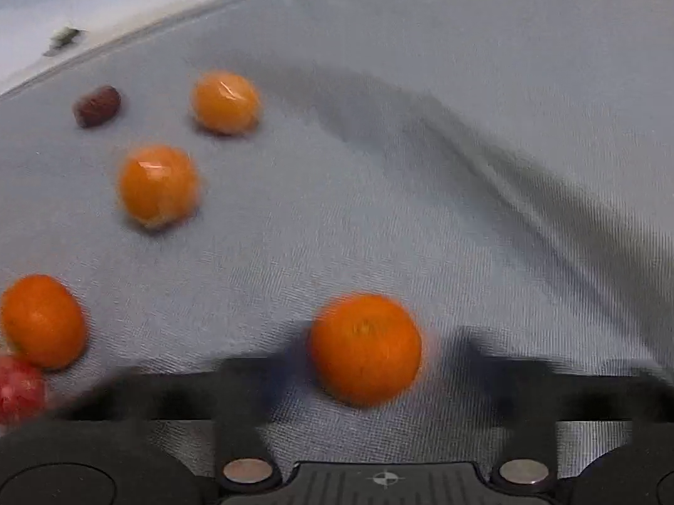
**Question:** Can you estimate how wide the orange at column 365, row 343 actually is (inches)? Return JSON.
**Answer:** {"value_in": 1.3}

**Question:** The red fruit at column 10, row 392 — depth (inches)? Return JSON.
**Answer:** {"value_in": 4.3}

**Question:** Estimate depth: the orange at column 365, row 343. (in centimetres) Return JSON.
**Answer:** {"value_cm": 13.2}

